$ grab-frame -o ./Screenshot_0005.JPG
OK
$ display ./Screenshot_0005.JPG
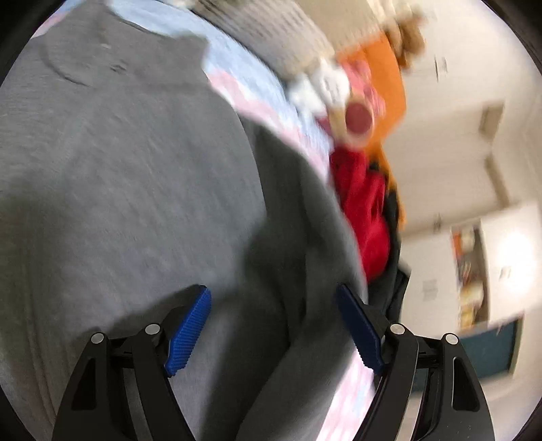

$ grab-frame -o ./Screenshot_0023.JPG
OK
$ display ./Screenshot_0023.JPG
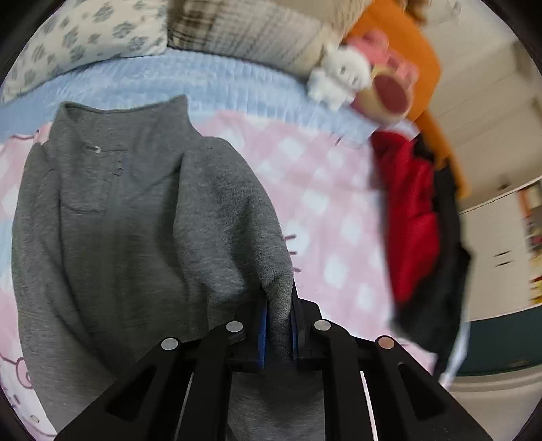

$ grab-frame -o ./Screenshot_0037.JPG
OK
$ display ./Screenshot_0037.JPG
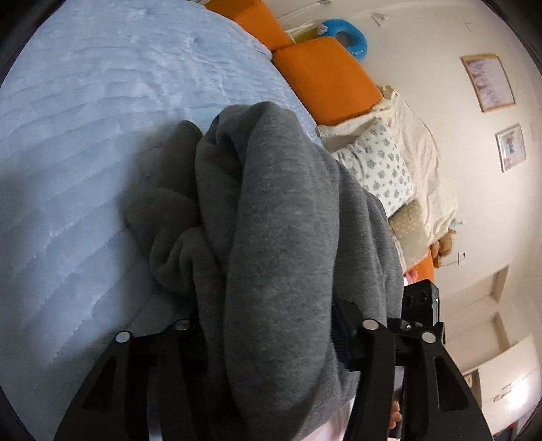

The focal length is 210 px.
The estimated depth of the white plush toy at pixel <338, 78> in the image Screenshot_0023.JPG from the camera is 350 millimeters.
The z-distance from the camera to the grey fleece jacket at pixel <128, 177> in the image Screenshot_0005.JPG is 88 millimeters.
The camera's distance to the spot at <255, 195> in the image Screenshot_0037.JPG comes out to 74 millimeters.
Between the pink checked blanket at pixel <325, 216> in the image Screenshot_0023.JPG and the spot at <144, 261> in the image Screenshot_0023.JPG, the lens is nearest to the spot at <144, 261> in the image Screenshot_0023.JPG.
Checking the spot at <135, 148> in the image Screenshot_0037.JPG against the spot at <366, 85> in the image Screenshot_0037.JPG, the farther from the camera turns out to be the spot at <366, 85> in the image Screenshot_0037.JPG.
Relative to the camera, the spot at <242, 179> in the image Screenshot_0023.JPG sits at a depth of 144 millimeters.
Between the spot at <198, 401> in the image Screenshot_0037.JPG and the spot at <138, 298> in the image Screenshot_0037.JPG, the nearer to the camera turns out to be the spot at <198, 401> in the image Screenshot_0037.JPG.
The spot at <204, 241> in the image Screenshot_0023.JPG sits 131 millimeters from the camera.
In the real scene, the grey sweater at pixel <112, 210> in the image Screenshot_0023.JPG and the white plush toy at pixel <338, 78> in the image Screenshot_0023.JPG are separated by 482 millimeters, point to point.
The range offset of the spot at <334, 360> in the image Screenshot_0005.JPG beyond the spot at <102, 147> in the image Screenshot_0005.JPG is 36 millimeters.
